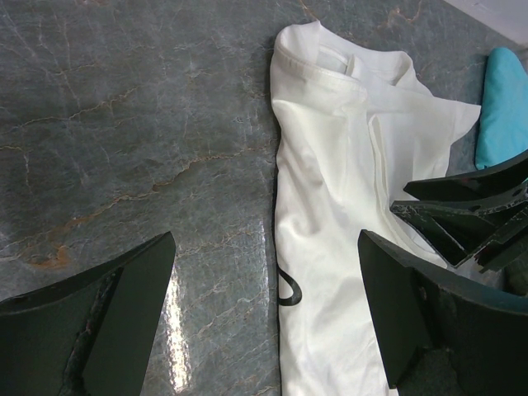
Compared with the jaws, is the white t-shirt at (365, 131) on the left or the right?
right
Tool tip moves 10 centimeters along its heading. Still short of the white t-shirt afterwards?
Yes
